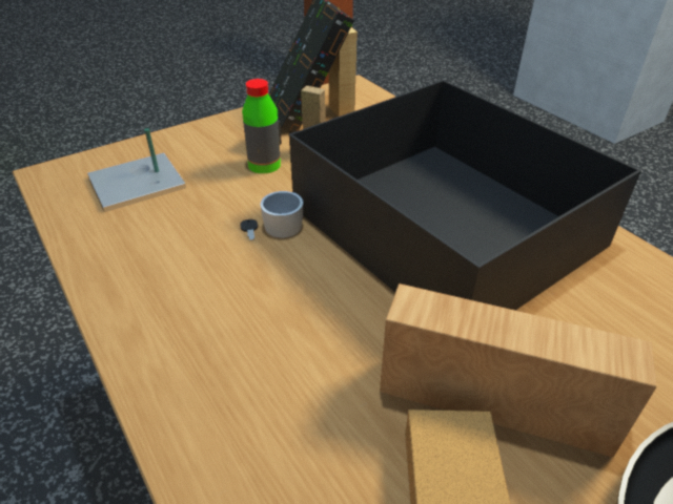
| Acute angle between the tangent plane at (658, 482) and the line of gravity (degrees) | 68 |
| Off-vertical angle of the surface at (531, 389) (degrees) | 0 |
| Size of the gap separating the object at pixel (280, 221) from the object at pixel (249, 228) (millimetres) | 9 |
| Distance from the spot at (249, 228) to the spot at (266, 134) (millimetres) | 153 |
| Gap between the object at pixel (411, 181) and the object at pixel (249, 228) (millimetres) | 59 |
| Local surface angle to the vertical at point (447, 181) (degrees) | 90 |
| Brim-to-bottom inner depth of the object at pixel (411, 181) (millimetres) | 111 |
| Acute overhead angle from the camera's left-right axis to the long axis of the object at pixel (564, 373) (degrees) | 19 |
